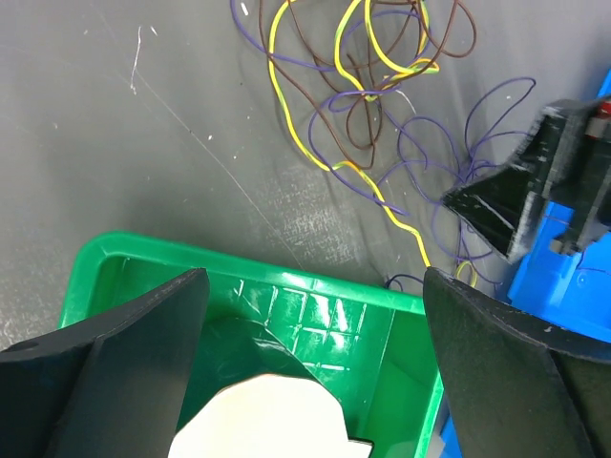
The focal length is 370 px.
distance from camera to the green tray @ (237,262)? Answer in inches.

Depth: 8.0 in.

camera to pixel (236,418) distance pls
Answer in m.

0.156 m, roughly.

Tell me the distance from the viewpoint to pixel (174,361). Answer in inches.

Estimated at 4.5 in.

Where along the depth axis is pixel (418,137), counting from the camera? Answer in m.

0.314 m or so.

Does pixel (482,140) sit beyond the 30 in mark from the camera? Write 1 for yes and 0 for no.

0

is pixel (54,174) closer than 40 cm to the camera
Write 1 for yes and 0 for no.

1

